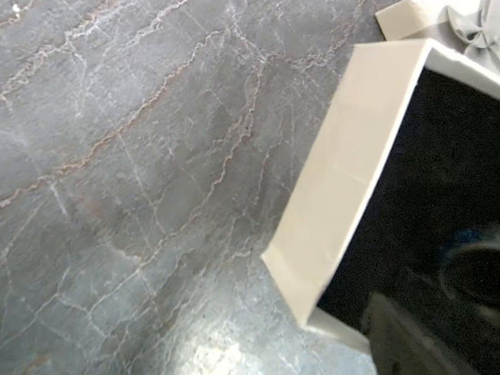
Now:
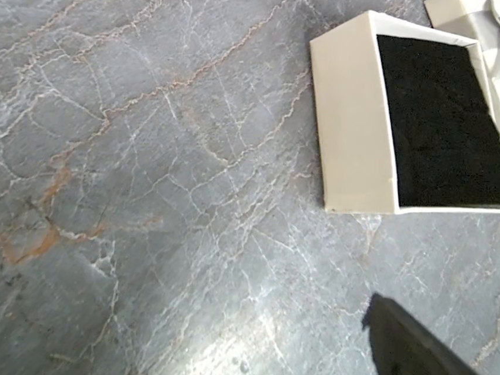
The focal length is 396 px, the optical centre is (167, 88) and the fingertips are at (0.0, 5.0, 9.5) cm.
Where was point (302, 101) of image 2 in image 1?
[236, 160]
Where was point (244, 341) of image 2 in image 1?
out of view
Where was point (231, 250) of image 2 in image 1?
out of view
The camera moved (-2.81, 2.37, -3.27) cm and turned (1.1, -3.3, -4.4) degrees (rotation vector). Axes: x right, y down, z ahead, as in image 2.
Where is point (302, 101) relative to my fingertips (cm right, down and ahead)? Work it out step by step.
Match in image 1: (236, 160)
Lens distortion: small
Without the rotation = (236, 160) rotated by (-1.1, 3.3, 4.4) degrees = (254, 175)
Disparity in y = 175 - 101 = 74 px
Pixels from centre = 175 - 88 = 87 px
Depth = (focal length · move down - pixels from centre · move ahead) / disparity = (396 · 2.37 - 87 · (-3.27)) / 74 = (938.52 - (-284.49)) / 74 = 1223.01 / 74 = 16.5 cm
Right of the camera = (x - centre x) · depth / focal length = (302 - 167) · 16.5 / 396 = 5.6 cm
Down from the camera = (y - centre y) · depth / focal length = (101 - 88) · 16.5 / 396 = 0.5 cm
From the fingertips = (right, down, depth) - fingertips = (5.6, 0.5, 16.5) - (0.0, 5.0, 9.5) = (5.6, -4.5, 7.0) cm
Between the fingers? no
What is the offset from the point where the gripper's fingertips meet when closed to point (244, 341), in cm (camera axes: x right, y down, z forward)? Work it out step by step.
Match in image 1: out of view, so can't triangulate
Depth ≈ 13.8 cm
Right of the camera ≈ 2.7 cm
Down from the camera ≈ 8.3 cm
From the fingertips = (right, down, depth) - fingertips = (2.7, 8.3, 13.8) - (0.0, 5.0, 9.5) = (2.7, 3.3, 4.3) cm
Between the fingers? no
